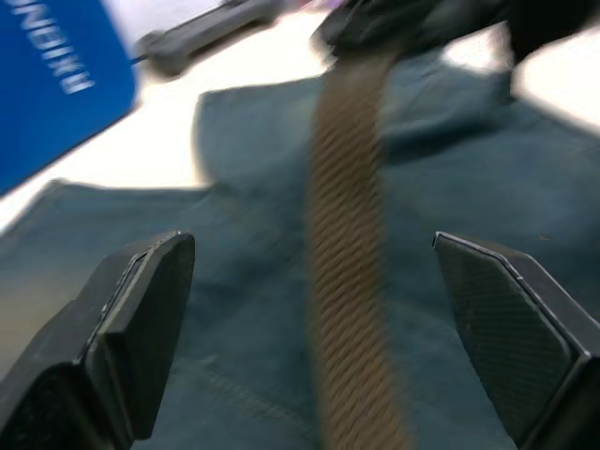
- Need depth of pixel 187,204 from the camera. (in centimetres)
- 28.2 cm
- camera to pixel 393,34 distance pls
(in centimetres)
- 14.5 cm
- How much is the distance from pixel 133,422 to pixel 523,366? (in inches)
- 2.8 in
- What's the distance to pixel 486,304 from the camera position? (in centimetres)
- 7.8 cm
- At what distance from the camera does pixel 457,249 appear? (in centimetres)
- 9.2 cm
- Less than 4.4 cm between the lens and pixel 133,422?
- No
